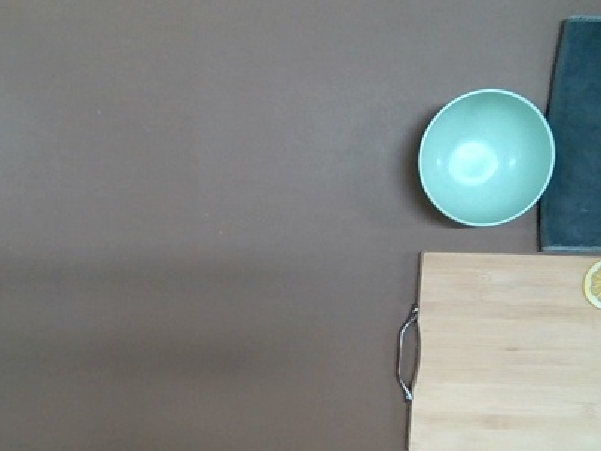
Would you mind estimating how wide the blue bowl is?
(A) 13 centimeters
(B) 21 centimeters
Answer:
A
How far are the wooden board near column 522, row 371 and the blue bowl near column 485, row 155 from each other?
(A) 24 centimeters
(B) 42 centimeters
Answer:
A
